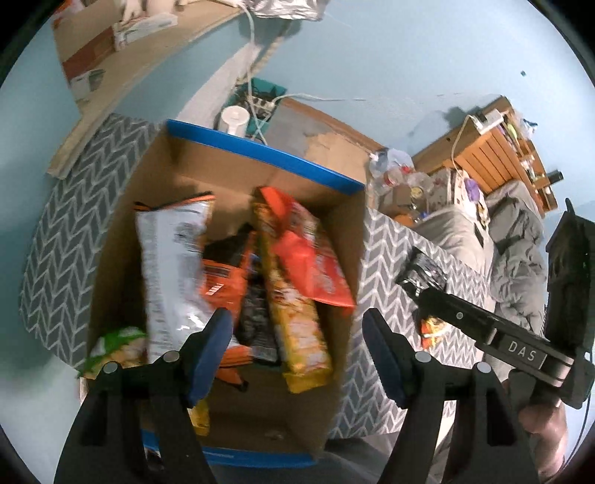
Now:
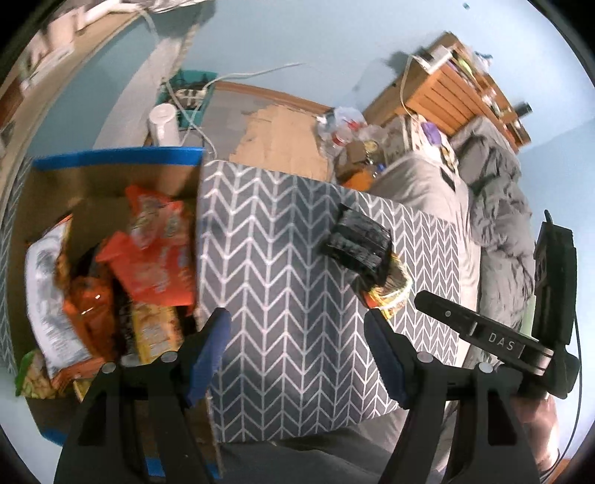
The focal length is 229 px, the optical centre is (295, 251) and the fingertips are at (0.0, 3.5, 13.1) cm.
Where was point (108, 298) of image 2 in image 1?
[242, 289]
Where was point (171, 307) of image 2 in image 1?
[317, 307]
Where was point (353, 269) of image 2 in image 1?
[415, 301]
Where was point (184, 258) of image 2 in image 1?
[339, 269]
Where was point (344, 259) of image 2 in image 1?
[412, 292]
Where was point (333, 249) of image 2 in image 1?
[408, 282]
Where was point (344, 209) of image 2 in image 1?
[417, 252]
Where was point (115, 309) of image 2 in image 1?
[242, 301]
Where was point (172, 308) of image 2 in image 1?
[316, 309]
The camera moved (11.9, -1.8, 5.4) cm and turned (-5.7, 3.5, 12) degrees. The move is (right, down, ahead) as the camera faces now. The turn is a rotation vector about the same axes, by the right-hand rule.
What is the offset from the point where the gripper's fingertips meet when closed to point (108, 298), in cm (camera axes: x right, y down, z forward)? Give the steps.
Match in image 1: (242, 289)
Lens distortion: too large to triangulate
Depth by eye ~ 15.7 cm
Right of the camera ~ -17.5 cm
Down from the camera ~ 4.4 cm
Offset = (right, down, depth) - fingertips = (-17.5, 4.4, 15.7) - (0.0, 3.5, 13.1) = (-17.5, 0.9, 2.6) cm
Is that point where the fingertips would close? no
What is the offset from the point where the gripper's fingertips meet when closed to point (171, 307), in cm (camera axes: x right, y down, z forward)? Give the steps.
Match in image 1: (317, 307)
Lens distortion: too large to triangulate
Depth by eye ~ 16.9 cm
Right of the camera ~ -10.5 cm
Down from the camera ~ 4.8 cm
Offset = (right, down, depth) - fingertips = (-10.5, 4.8, 16.9) - (0.0, 3.5, 13.1) = (-10.5, 1.3, 3.8) cm
Is that point where the fingertips would close? no
